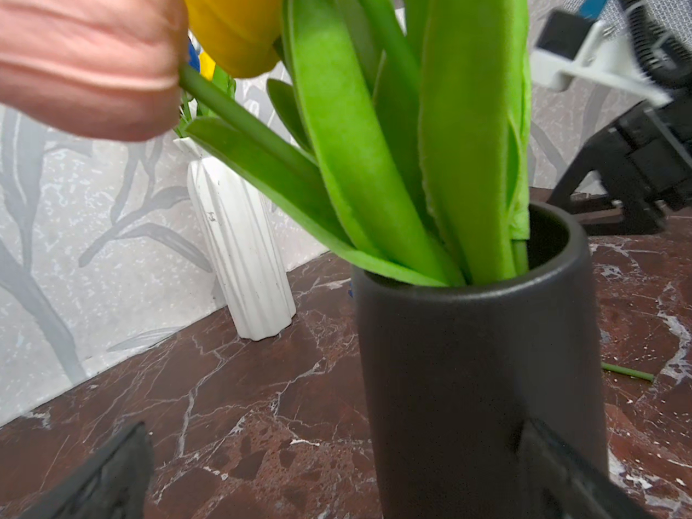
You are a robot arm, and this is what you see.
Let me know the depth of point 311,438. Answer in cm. 33.4
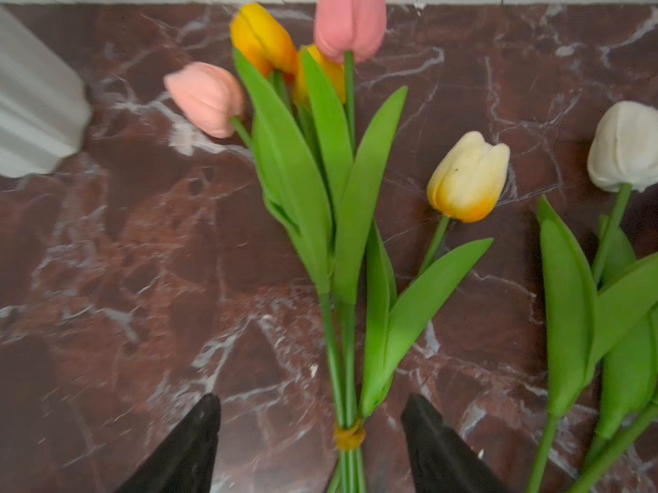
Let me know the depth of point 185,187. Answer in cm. 18.0
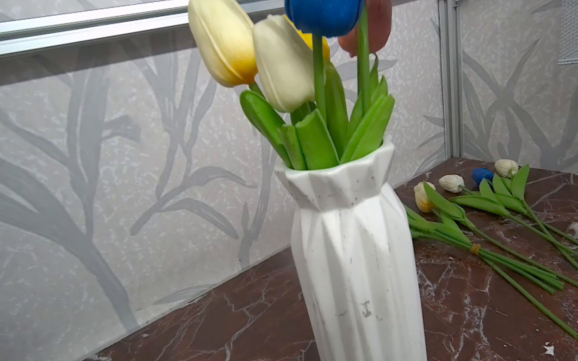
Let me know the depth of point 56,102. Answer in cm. 44.4
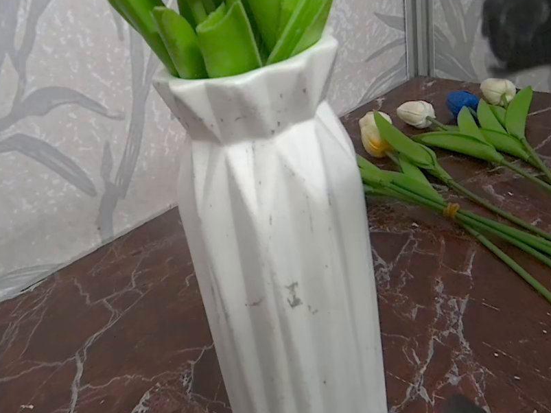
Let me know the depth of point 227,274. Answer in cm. 18.8
